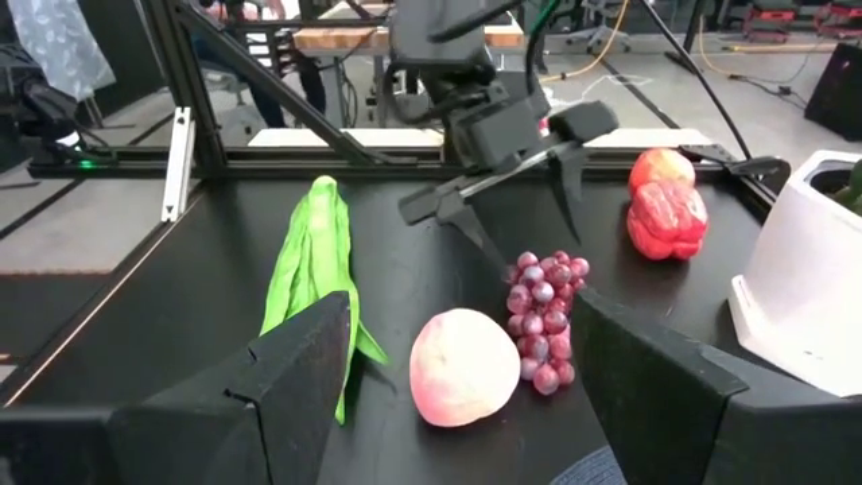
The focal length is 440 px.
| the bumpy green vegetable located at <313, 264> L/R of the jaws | Left. |
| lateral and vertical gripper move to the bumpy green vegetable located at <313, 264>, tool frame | Left by 0.11 m, then down by 0.10 m. |
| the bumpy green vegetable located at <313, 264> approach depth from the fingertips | 0.26 m. |
